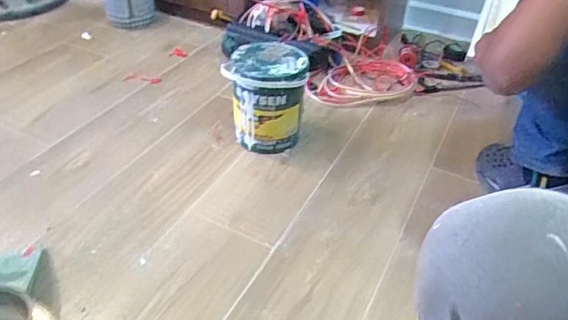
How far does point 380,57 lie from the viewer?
1425mm

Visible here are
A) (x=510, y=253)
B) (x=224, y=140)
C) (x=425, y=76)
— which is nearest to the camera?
(x=510, y=253)

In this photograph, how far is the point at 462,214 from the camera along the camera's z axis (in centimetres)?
32.6

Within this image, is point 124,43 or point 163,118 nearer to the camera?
point 163,118

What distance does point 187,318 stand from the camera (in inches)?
29.51

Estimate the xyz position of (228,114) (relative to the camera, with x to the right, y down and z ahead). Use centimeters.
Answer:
(-14.7, -11.9, 120.3)

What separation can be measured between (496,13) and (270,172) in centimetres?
78.0

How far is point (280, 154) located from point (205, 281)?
0.390m

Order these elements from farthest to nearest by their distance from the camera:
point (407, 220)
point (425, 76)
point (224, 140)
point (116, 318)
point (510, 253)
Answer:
point (425, 76) → point (224, 140) → point (407, 220) → point (116, 318) → point (510, 253)

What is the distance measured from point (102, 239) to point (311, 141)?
1.696 feet

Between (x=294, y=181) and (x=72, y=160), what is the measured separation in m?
0.499

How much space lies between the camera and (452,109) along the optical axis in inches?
49.21

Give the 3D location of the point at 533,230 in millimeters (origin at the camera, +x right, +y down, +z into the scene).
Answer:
(155, 44, 286)

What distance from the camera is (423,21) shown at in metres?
1.538

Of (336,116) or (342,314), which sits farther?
(336,116)

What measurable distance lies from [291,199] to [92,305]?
0.446m

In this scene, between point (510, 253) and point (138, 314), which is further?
point (138, 314)

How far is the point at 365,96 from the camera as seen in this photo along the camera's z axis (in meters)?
1.281

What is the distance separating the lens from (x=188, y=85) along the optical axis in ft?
4.118

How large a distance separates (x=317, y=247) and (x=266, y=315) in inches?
6.56

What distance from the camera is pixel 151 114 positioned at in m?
1.196

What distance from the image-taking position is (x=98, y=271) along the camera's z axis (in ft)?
2.731

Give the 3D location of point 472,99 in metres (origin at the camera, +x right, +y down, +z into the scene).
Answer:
(0.537, -0.173, 1.307)
